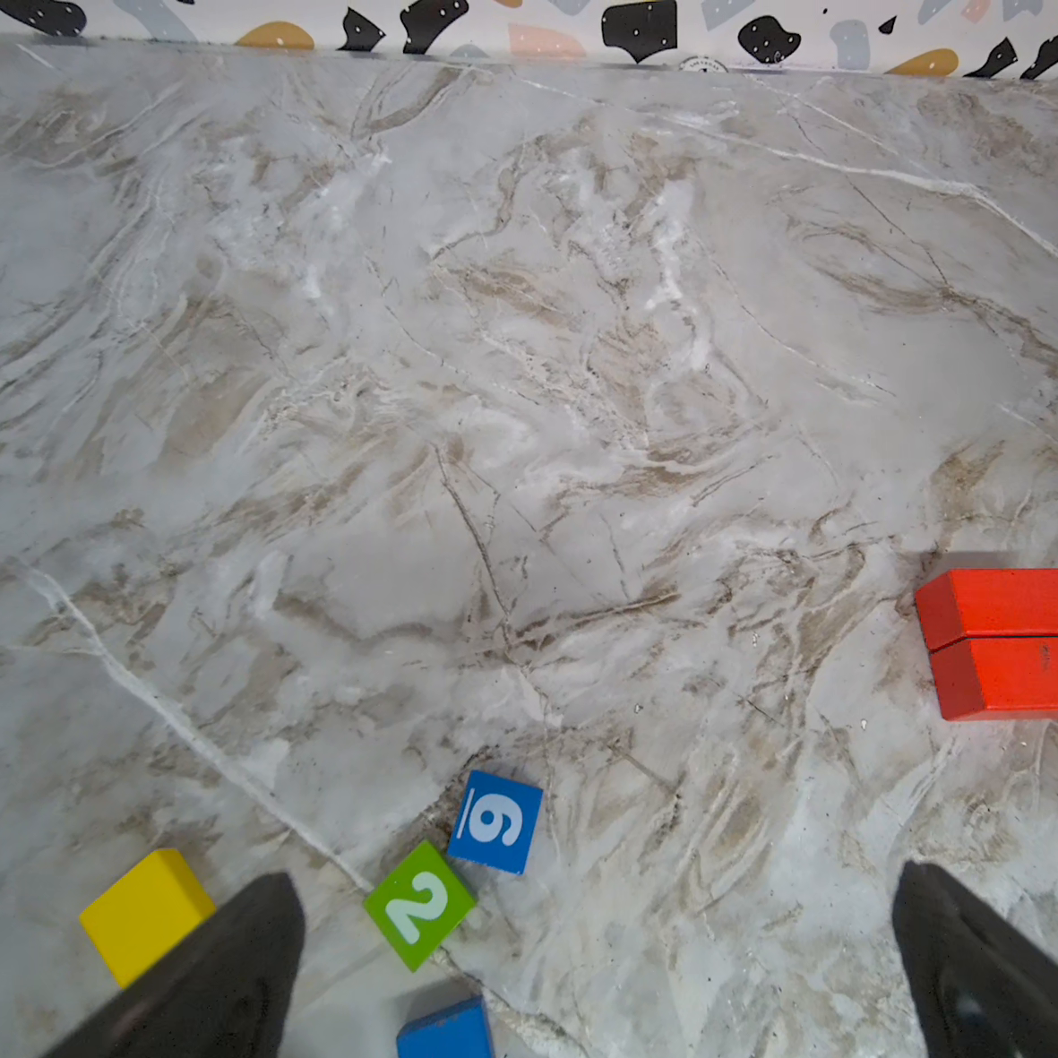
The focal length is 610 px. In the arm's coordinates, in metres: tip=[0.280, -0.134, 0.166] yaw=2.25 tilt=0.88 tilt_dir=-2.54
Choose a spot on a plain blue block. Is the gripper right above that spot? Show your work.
Plain blue block: at (442, 1043)
Spot straight below the gripper: (554, 878)
Gap right in the image ≈ -0.037 m
Gap up in the image ≈ -0.047 m
Image right, in the arm's axes = (cos(yaw), sin(yaw)) = (cos(2.25), sin(2.25)) = (-0.628, 0.778)
Image up, in the arm's axes = (-sin(yaw), cos(yaw)) = (-0.778, -0.628)
Move = gap right · image right + gap up · image up = -0.037 · (-0.628, 0.778) + (-0.047) · (-0.778, -0.628) = (0.060, 0.001) m
New position = tip + move = (0.280, -0.134) + (0.060, 0.001) = (0.340, -0.133) m
Length of the move = √(0.060² + 0.001²) = 0.060 m
Lined up (within 0.02 m)? 0.060 ≥ 0.02, so no
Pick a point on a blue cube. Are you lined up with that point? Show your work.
Blue cube: at (502, 804)
Spot straight below the gripper: (554, 878)
Gap right in the image ≈ -0.021 m
Gap up in the image ≈ 0.025 m
Image right, in the arm's axes = (cos(yaw), sin(yaw)) = (cos(2.25), sin(2.25)) = (-0.628, 0.778)
Image up, in the arm's axes = (-sin(yaw), cos(yaw)) = (-0.778, -0.628)
Move = gap right · image right + gap up · image up = -0.021 · (-0.628, 0.778) + 0.025 · (-0.778, -0.628) = (-0.006, -0.032) m
New position = tip + move = (0.280, -0.134) + (-0.006, -0.032) = (0.274, -0.166) m
Length of the move = √((-0.006)² + (-0.032)²) = 0.033 m
Lined up (within 0.02 m)? 0.033 ≥ 0.02, so no
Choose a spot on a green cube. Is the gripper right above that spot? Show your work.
Green cube: at (418, 905)
Spot straight below the gripper: (554, 878)
Gap right in the image ≈ -0.050 m
Gap up in the image ≈ -0.007 m
Image right, in the arm's axes = (cos(yaw), sin(yaw)) = (cos(2.25), sin(2.25)) = (-0.628, 0.778)
Image up, in the arm's axes = (-sin(yaw), cos(yaw)) = (-0.778, -0.628)
Move = gap right · image right + gap up · image up = -0.050 · (-0.628, 0.778) + (-0.007) · (-0.778, -0.628) = (0.037, -0.035) m
New position = tip + move = (0.280, -0.134) + (0.037, -0.035) = (0.317, -0.169) m
Length of the move = √(0.037² + (-0.035)²) = 0.051 m
Lined up (within 0.02 m)? 0.051 ≥ 0.02, so no
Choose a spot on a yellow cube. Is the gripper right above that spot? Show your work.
Yellow cube: at (156, 905)
Spot straight below the gripper: (554, 878)
Gap right in the image ≈ -0.140 m
Gap up in the image ≈ -0.006 m
Image right, in the arm's axes = (cos(yaw), sin(yaw)) = (cos(2.25), sin(2.25)) = (-0.628, 0.778)
Image up, in the arm's axes = (-sin(yaw), cos(yaw)) = (-0.778, -0.628)
Move = gap right · image right + gap up · image up = -0.140 · (-0.628, 0.778) + (-0.006) · (-0.778, -0.628) = (0.093, -0.105) m
New position = tip + move = (0.280, -0.134) + (0.093, -0.105) = (0.373, -0.239) m
Length of the move = √(0.093² + (-0.105)²) = 0.140 m
Lined up (within 0.02 m)? 0.140 ≥ 0.02, so no
